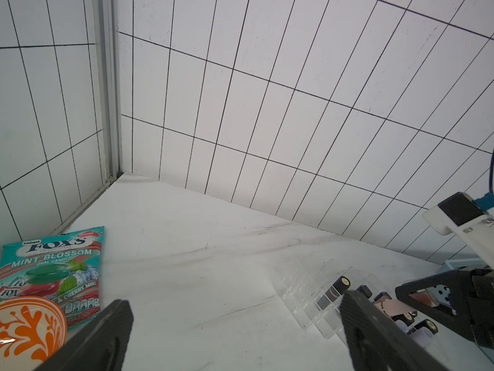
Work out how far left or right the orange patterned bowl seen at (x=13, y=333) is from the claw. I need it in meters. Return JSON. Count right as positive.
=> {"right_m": -0.245}
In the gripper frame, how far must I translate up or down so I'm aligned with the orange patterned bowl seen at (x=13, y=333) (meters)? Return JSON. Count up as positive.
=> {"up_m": -0.163}
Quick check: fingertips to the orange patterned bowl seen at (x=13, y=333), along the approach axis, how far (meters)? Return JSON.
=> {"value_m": 0.084}
